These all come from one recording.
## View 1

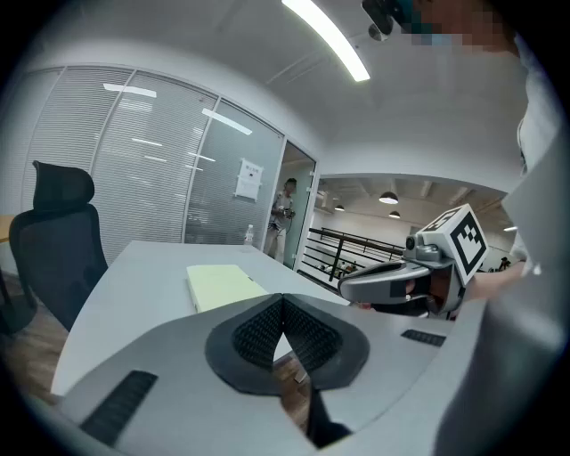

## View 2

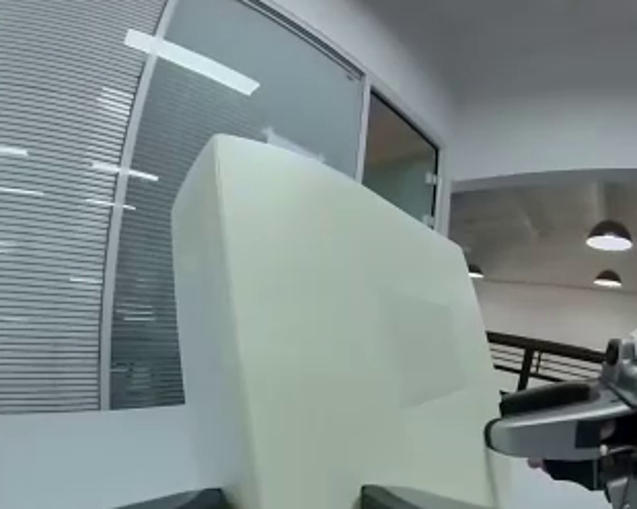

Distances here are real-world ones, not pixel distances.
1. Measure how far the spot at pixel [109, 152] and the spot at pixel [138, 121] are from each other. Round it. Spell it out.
fifteen centimetres
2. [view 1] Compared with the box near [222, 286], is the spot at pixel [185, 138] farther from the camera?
yes
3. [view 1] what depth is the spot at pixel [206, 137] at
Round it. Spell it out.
one hundred eighteen centimetres
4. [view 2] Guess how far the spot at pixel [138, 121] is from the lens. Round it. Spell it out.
ninety-eight centimetres
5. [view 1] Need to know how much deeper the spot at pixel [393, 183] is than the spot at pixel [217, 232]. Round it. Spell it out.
one hundred three centimetres
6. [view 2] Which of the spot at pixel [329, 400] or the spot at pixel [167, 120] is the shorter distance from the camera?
the spot at pixel [329, 400]
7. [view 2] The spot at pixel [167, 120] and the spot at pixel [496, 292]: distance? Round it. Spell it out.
four hundred twenty-five centimetres
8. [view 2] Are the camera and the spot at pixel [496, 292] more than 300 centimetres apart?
yes
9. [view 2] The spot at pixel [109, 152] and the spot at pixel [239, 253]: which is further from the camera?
the spot at pixel [109, 152]
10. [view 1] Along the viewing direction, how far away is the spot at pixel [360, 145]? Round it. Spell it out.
two hundred nine centimetres
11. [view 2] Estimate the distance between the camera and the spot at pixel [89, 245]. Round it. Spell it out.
eighty-five centimetres
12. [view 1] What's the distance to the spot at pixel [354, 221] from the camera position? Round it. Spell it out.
four hundred one centimetres
